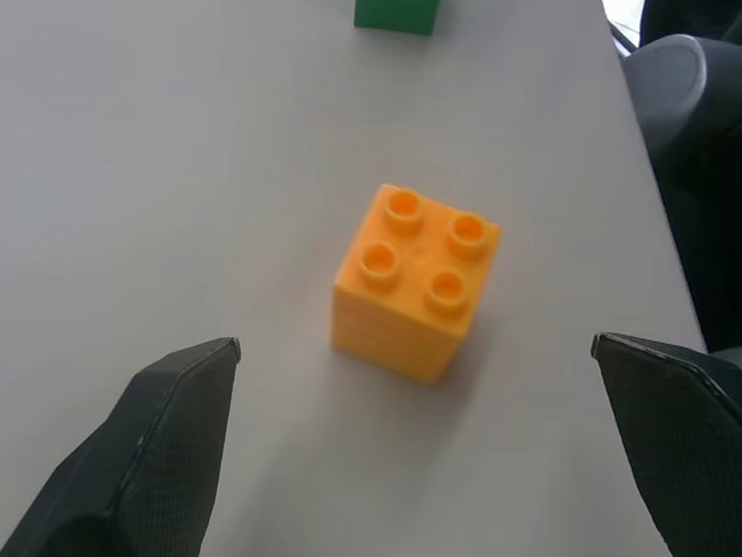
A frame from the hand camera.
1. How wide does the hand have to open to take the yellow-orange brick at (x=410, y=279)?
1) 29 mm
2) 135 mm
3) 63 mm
1) 29 mm
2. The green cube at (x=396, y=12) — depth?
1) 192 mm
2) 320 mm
1) 192 mm
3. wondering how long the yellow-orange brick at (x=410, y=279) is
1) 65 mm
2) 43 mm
2) 43 mm
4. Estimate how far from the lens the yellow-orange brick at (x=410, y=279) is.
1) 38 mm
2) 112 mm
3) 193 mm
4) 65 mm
2) 112 mm
